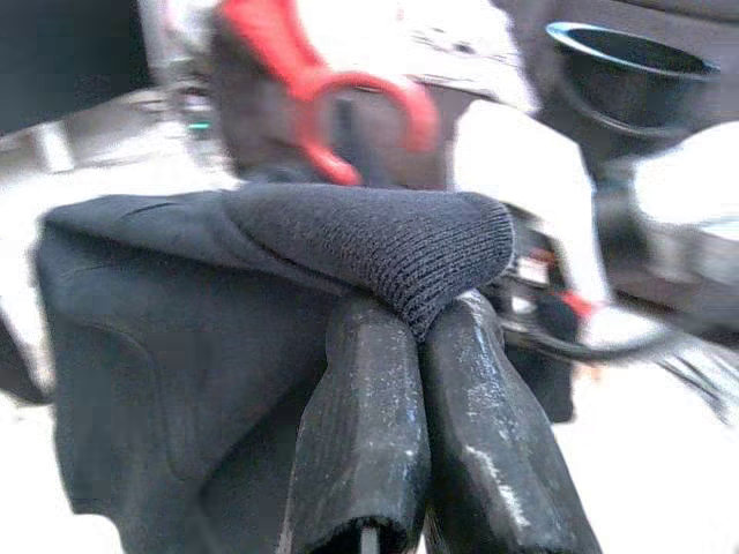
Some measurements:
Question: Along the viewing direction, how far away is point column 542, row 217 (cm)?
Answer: 18 centimetres

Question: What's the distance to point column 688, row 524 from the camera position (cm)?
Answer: 89 centimetres

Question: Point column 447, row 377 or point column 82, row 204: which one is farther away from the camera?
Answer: point column 82, row 204

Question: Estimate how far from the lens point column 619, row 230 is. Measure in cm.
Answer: 18 centimetres

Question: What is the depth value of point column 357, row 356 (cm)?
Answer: 6 centimetres

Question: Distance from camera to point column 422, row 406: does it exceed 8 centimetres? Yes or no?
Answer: no

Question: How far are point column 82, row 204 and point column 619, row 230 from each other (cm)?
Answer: 22 centimetres

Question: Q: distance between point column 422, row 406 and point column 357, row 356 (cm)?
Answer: 1 centimetre

